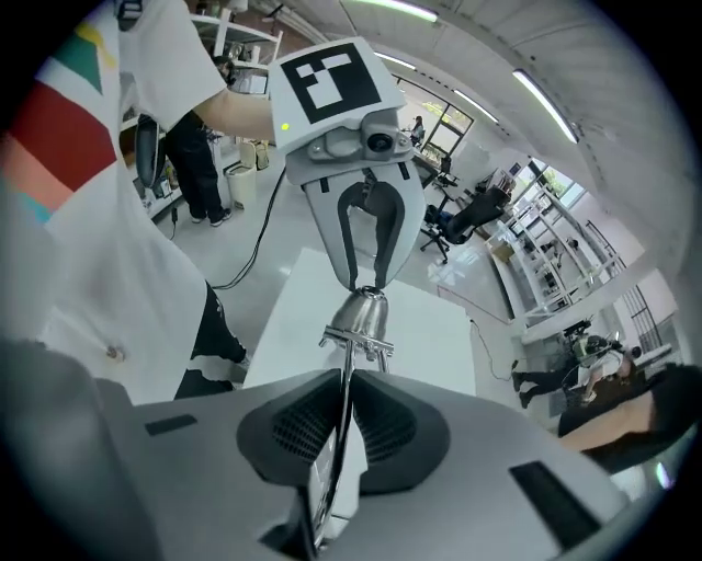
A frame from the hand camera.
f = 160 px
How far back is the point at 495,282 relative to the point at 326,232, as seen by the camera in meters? 2.36
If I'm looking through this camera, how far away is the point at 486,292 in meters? 2.23
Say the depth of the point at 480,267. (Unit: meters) 2.54
